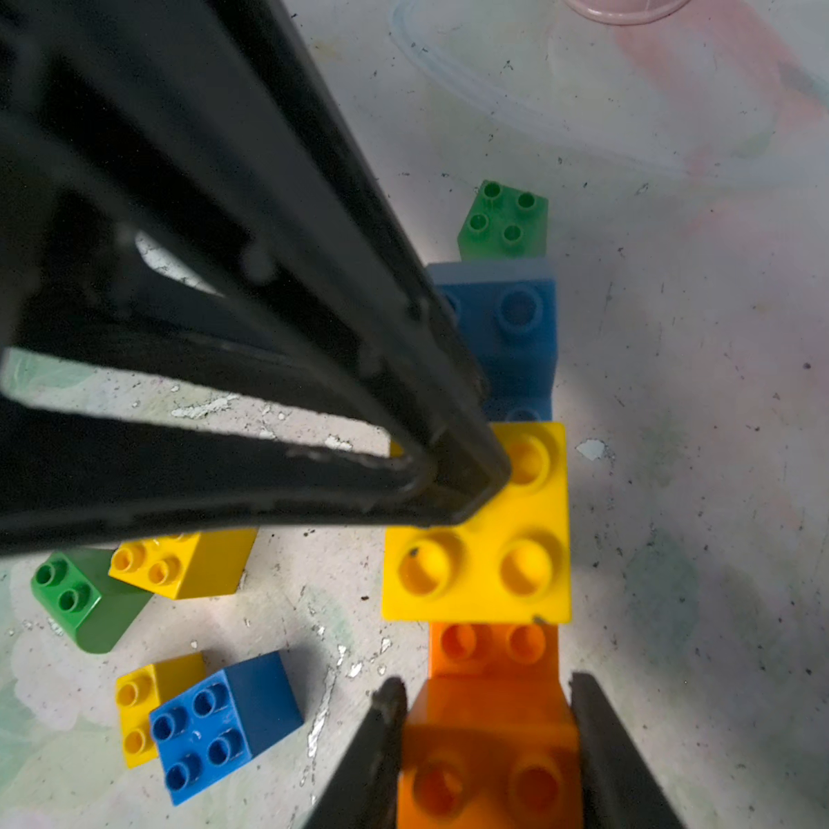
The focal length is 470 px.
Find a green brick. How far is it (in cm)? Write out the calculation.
Location: (505, 222)
Edges: (466, 219), (546, 224)
Size in pixels = sqrt((546 - 466)^2 + (224 - 219)^2) = 80 px
True size: about 3.7 cm
Distance = focal length * true size / size in pixels = 470 * 3.7 / 80 = 21.7 cm
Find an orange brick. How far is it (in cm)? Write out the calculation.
Location: (492, 744)
Edges: (402, 752), (579, 752)
Size in pixels = 579 - 402 = 177 px
True size: about 2.9 cm
Distance = focal length * true size / size in pixels = 470 * 2.9 / 177 = 7.7 cm
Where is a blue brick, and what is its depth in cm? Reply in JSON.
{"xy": [233, 715], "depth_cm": 16.9}
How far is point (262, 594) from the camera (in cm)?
21.6
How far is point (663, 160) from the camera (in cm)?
26.0
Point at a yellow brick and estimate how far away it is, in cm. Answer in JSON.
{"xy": [192, 565], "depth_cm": 18.6}
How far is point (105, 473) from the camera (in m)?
0.054
